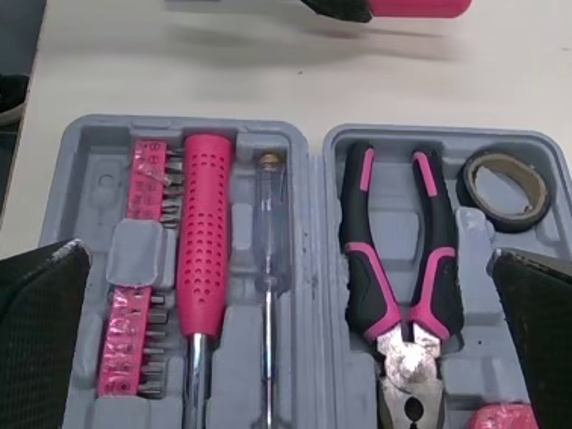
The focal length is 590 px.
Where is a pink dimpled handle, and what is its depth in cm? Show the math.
Position in the image: (203, 253)
Endpoints: (180, 234), (228, 237)
Apparent size = √((228 − 180)² + (237 − 234)²) = 48 px
True size ≈ 2.1 cm
Distance from the camera = focal length × true size ÷ apparent size = 590 × 2.1 ÷ 48 = 25.8 cm
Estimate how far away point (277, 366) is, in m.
0.237
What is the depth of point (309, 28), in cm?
35.1
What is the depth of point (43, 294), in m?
0.079
